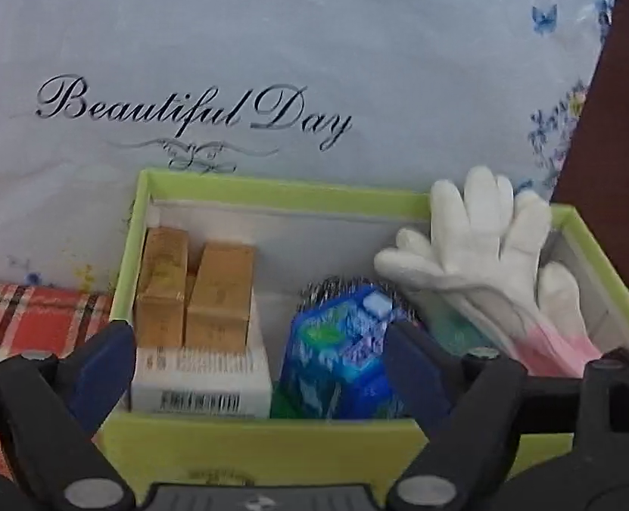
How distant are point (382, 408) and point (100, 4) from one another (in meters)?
0.233

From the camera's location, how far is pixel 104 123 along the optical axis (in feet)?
0.931

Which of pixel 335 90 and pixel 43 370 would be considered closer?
pixel 43 370

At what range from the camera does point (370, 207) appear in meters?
0.331

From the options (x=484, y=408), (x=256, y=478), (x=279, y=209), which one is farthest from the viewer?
(x=279, y=209)

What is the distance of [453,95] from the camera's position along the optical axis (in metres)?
0.306

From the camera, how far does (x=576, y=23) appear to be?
288mm

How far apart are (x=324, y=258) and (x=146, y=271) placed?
11.6 cm

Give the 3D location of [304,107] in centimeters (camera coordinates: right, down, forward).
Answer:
(-0.5, -7.9, 29.7)

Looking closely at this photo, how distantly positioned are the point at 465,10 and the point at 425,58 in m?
0.035

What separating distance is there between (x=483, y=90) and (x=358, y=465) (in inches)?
8.46

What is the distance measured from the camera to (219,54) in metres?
0.271

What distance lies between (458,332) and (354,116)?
0.132 metres

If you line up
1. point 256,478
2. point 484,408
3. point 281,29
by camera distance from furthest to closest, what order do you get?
point 281,29 → point 256,478 → point 484,408

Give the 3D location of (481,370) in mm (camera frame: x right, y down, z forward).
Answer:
(33, 23, 105)

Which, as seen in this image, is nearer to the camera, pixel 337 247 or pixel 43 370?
pixel 43 370

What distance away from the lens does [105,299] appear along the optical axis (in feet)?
1.141

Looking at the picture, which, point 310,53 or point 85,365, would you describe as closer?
point 85,365

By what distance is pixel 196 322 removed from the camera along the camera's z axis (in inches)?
10.63

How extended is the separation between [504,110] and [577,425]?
0.895 feet

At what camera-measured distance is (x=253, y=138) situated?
304 mm

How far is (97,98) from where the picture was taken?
274 mm

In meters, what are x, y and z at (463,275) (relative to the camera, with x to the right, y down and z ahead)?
(0.078, 0.011, 0.287)
